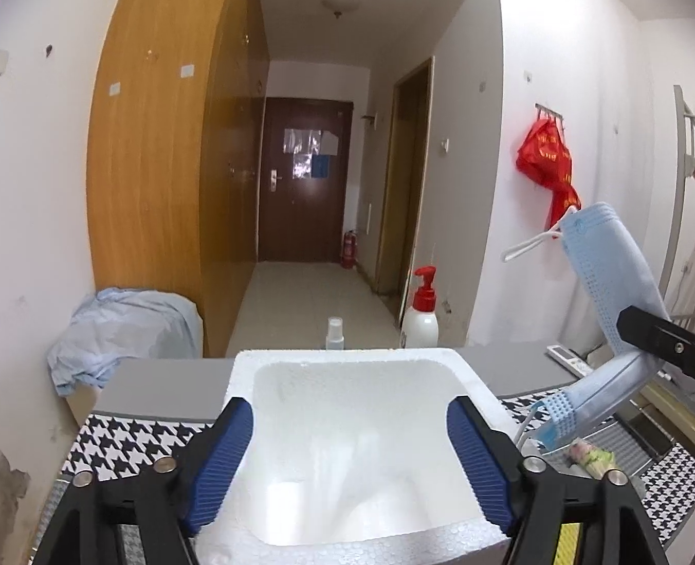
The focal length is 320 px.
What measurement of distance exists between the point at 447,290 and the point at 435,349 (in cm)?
153.4

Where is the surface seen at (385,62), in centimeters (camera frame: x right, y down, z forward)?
(39.0, -232.7, 272.3)

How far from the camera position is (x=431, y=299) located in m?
0.369

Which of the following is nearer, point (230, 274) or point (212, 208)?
point (212, 208)

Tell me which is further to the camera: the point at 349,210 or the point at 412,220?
the point at 349,210

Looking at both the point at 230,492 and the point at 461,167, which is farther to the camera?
the point at 461,167

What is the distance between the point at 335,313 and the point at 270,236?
169.3 centimetres

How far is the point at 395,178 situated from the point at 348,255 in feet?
4.365

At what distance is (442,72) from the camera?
5.447 ft

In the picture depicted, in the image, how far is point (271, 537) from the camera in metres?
0.195

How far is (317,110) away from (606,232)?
12.735 ft

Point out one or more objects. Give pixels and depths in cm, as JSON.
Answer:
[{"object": "white foam box", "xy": [346, 554], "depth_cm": 8.7}]

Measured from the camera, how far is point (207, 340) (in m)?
1.386

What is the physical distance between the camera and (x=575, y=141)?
1.253 m

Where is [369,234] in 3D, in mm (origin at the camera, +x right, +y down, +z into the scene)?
(228, -503, 3300)

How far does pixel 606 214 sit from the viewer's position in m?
0.120

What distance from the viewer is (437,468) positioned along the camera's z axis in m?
0.219

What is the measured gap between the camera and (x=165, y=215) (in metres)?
1.167
